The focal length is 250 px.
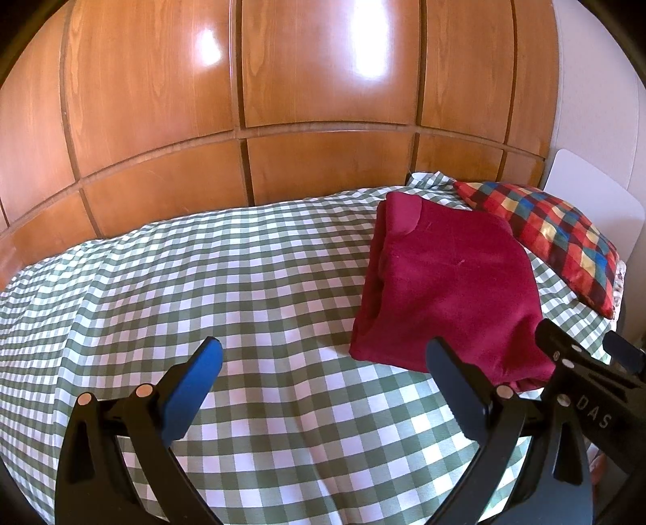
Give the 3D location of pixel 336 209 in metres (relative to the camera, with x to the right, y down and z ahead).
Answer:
(0.023, -0.103, 0.420)

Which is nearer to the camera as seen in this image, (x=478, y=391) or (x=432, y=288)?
(x=478, y=391)

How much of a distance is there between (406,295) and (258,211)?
32.8cm

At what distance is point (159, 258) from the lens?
321 mm

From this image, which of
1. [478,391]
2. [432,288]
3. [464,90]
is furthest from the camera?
[464,90]

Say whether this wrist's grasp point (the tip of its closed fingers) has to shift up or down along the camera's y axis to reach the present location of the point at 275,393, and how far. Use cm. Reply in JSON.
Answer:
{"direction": "down", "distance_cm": 6.6}

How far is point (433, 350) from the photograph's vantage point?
9.5 centimetres

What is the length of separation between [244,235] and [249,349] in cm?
19.9

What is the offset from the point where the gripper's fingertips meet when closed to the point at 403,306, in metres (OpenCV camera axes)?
(0.055, -0.010, 0.033)

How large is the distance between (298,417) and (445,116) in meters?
0.67

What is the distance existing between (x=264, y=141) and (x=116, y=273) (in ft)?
1.17

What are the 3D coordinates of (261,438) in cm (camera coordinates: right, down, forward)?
(-4.6, 12.4, 15.1)

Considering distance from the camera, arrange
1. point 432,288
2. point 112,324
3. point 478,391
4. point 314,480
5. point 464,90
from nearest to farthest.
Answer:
1. point 478,391
2. point 314,480
3. point 432,288
4. point 112,324
5. point 464,90

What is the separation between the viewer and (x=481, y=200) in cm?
42.3

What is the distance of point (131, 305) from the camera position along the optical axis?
24.7 centimetres

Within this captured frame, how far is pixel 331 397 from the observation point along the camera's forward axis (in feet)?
0.59

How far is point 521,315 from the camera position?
0.17m

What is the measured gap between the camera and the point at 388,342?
0.17 m

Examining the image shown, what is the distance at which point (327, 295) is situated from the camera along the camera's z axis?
26.7cm

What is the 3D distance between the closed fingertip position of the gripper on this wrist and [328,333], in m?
0.10

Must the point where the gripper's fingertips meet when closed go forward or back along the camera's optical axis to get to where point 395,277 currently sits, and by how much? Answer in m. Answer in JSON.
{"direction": "forward", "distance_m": 0.049}

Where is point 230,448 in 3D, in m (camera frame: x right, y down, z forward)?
(-0.068, 0.132, 0.141)

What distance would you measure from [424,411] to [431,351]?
110mm

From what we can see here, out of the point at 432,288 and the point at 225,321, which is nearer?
the point at 432,288

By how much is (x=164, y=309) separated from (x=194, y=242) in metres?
0.14

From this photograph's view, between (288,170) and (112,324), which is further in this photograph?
(288,170)

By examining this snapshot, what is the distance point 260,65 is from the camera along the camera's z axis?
32.7 centimetres
